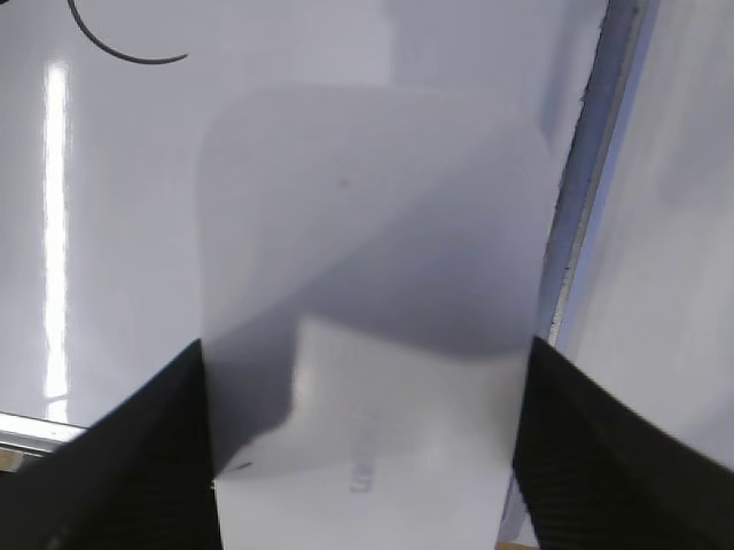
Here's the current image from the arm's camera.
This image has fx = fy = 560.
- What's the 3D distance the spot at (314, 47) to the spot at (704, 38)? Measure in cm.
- My estimate is 15.7 centimetres.
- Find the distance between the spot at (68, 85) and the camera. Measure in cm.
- It's about 25.0 centimetres away.
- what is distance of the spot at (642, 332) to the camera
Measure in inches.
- About 10.3 inches from the camera.
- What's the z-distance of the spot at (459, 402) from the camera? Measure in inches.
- It's 4.3 inches away.
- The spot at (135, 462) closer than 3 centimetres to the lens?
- No.
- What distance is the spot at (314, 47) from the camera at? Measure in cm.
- About 23.7 centimetres from the camera.
